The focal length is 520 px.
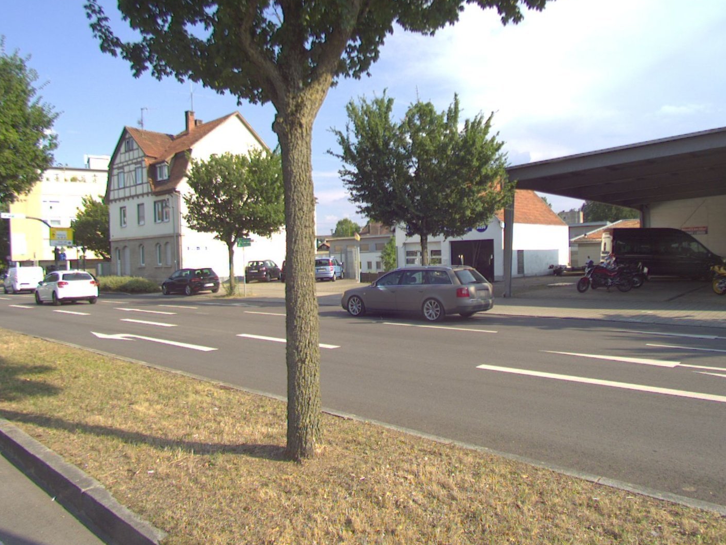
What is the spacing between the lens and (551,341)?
9.82m

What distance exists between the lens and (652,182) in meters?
23.2

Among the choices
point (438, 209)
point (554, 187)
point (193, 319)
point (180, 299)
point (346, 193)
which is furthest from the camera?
point (180, 299)

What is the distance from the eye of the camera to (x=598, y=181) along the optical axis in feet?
69.0

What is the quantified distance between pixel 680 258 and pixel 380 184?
16657 millimetres

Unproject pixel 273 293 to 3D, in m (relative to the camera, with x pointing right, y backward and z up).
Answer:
(-4.80, -28.09, -1.12)

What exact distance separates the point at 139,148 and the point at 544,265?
30.2m

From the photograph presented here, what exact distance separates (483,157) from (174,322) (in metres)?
10.9

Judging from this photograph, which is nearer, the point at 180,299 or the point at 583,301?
the point at 583,301

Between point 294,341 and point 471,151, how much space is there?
342 inches

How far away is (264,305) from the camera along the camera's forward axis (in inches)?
858

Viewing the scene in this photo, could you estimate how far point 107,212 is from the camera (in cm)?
4874

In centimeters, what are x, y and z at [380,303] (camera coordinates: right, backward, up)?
(49, -1444, -84)

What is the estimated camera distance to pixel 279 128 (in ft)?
10.6

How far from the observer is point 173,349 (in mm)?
9622

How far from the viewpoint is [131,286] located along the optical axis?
32665 mm

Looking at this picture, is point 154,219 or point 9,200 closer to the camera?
point 9,200

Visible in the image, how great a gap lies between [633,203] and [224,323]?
26.6 metres

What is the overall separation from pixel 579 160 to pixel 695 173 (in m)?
8.31

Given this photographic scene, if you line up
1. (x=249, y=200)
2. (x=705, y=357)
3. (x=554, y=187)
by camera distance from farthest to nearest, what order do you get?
(x=249, y=200) → (x=554, y=187) → (x=705, y=357)

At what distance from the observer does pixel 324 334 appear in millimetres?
11399

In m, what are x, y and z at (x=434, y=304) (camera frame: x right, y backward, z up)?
(1.82, -13.16, -0.79)

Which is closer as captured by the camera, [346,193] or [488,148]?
[488,148]
